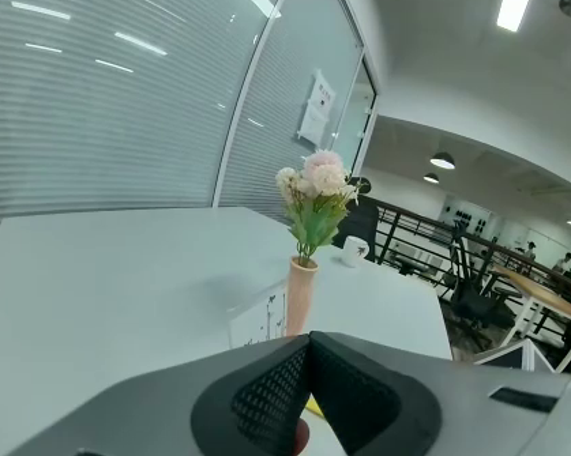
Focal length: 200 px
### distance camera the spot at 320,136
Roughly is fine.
62 in

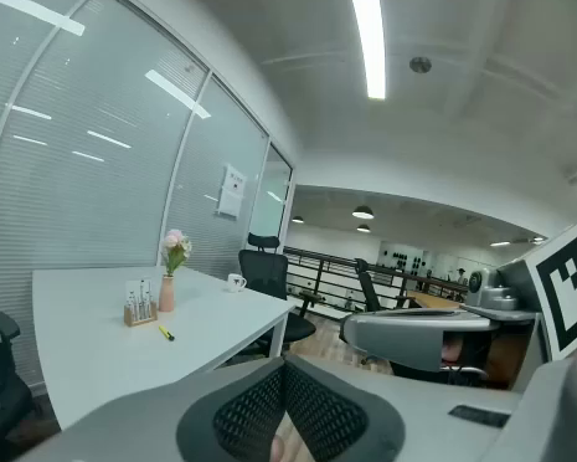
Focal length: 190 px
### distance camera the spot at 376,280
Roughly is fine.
134 in

